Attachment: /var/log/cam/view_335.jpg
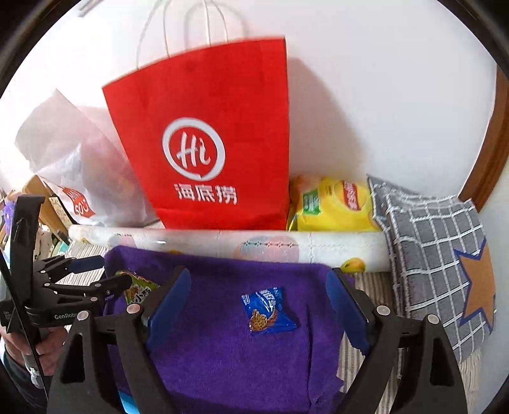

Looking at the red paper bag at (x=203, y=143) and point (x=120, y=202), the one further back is point (x=120, y=202).
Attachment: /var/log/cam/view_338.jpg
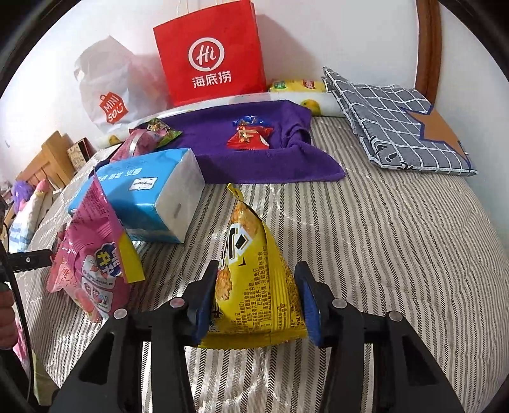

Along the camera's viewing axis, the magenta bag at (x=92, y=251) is 9.8 cm out.
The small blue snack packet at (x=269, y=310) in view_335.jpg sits 21.0 cm from the camera.
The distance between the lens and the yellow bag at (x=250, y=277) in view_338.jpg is 8.8 cm.
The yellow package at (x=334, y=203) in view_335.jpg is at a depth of 28.7 cm.
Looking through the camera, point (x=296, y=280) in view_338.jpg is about 10.7 cm away.
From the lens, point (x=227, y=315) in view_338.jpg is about 8.4 cm away.
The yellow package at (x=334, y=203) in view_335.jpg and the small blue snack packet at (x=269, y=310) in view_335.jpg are 18.3 cm apart.
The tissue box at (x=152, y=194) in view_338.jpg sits 13.5 cm from the camera.
